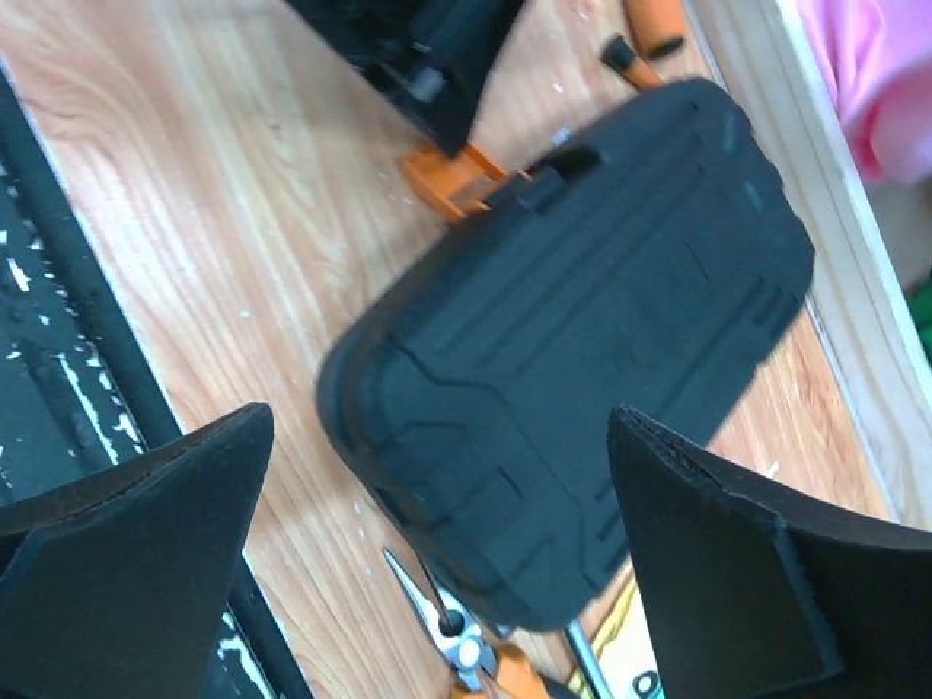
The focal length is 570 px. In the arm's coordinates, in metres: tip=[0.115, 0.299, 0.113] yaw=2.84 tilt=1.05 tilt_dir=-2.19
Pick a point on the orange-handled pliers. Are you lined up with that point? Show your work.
Orange-handled pliers: pixel (474, 658)
Spot straight below the gripper: (393, 418)
Gap right in the picture ≈ 0.062 m
Gap up in the picture ≈ -0.105 m
Picture right, in the arm's axes = (cos(yaw), sin(yaw)) = (cos(2.84), sin(2.84)) = (-0.955, 0.297)
Picture up, in the arm's axes = (-sin(yaw), cos(yaw)) = (-0.297, -0.955)
Move = gap right × picture right + gap up × picture up = 0.062 × (-0.955, 0.297) + (-0.105) × (-0.297, -0.955) = (-0.028, 0.119) m
New position = tip + move = (0.115, 0.299) + (-0.028, 0.119) = (0.087, 0.418) m
Distance to move = √((-0.028)² + 0.119²) = 0.122 m
Lined up (within 0.02 m)? 0.122 ≥ 0.02, so no
